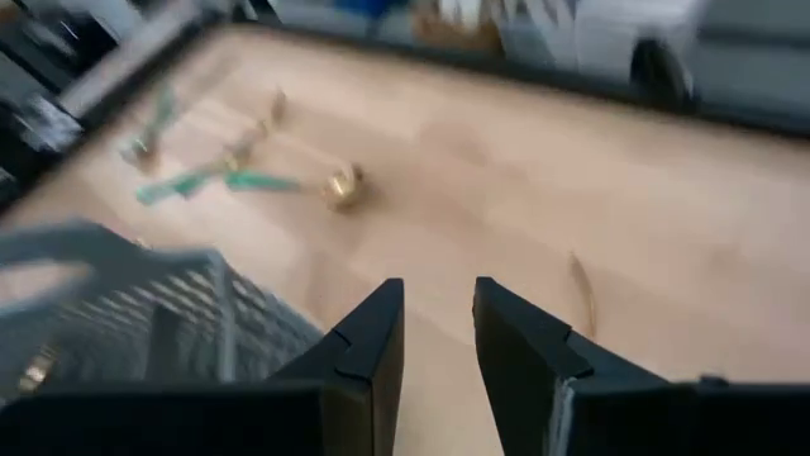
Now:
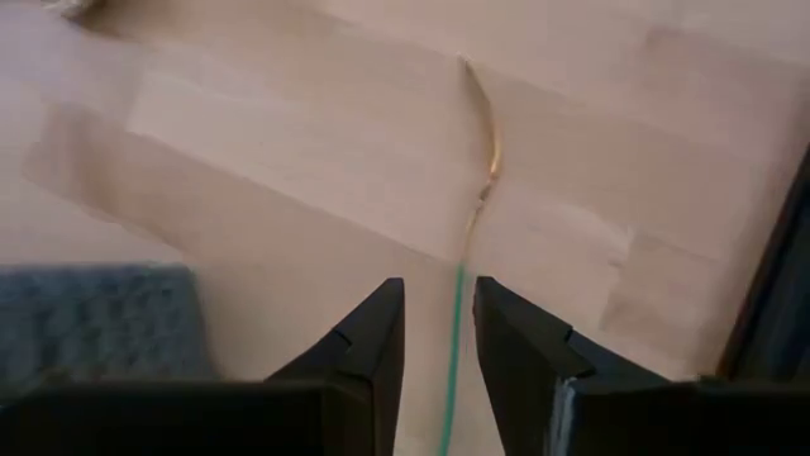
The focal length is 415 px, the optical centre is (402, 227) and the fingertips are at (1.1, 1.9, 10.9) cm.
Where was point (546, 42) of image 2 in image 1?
[635, 251]
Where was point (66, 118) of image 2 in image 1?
[313, 258]
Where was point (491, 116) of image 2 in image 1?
[591, 293]
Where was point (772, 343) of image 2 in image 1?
out of view
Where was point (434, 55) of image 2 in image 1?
[552, 250]
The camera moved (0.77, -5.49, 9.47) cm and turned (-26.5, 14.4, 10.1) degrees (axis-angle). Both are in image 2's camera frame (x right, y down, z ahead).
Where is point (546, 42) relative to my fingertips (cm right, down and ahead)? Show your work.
In image 1: (635, 251)
Lens distortion: small
Corrected for the turn = (635, 251) rotated by (26.5, -14.4, -10.1) degrees = (511, 23)
Disparity in x = 511 - 546 = -35 px
Pixels from centre = 511 - 402 = 109 px
Depth = (focal length * move right - pixels from centre * move ahead) / disparity = (415 * 0.77 - 109 * 9.47) / (-35) = (319.55 - 1032.23) / (-35) = -712.68 / (-35) = 20.4 cm
Right of the camera = (x - centre x) * depth / focal length = (546 - 402) * 20.4 / 415 = 7.1 cm
Down from the camera = (y - centre y) * depth / focal length = (42 - 227) * 20.4 / 415 = -9.1 cm
From the fingertips = (right, down, depth) - fingertips = (7.1, -9.1, 20.4) - (1.1, 1.9, 10.9) = (6.0, -11.0, 9.5) cm
Is that point where the fingertips would close? no
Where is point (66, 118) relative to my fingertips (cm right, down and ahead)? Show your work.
In image 1: (313, 258)
Lens distortion: small
Corrected for the turn = (313, 258) rotated by (26.5, -14.4, -10.1) degrees = (172, 80)
Disparity in x = 172 - 66 = 106 px
Pixels from centre = 172 - 402 = -230 px
Depth = (focal length * move right - pixels from centre * move ahead) / disparity = (415 * 0.77 - (-230) * 9.47) / 106 = (319.55 - (-2178.1)) / 106 = 2497.65 / 106 = 23.6 cm
Right of the camera: about -19.3 cm
Down from the camera: about -6.2 cm
From the fingertips = (right, down, depth) - fingertips = (-19.3, -6.2, 23.6) - (1.1, 1.9, 10.9) = (-20.4, -8.1, 12.7) cm
Is that point where the fingertips would close? no
